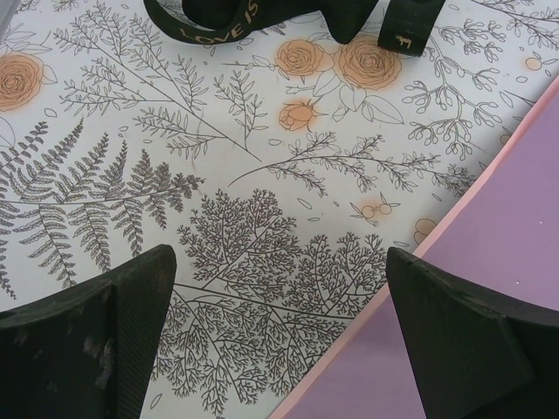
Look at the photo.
Q1. Estimate the camera's range to the spot at column 100, row 318. I need it in cm. Reply in plain English.
A1. Depth: 8.8 cm.

Q2. What's the depth to the ribbon near column 217, row 28 (cm)? Reply in plain English.
A2. 19.8 cm or so.

Q3. The spot at column 377, row 324 is how far from the camera (cm)? Reply in plain English.
A3. It's about 16.4 cm away.

Q4. Quick sanity check: the spot at column 385, row 332 more than 30 cm out from the camera? Answer yes or no.
A4. no

